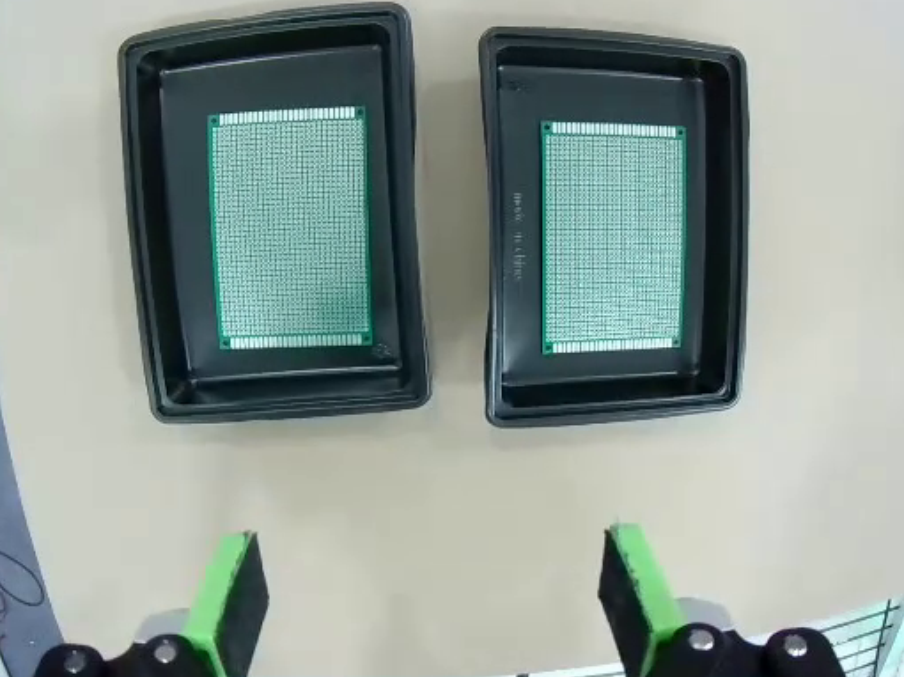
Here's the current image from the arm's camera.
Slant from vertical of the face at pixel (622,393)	14°
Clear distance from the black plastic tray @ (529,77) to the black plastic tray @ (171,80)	2.9 centimeters
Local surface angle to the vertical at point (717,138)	4°
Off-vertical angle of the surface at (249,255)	90°
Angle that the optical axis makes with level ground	76°
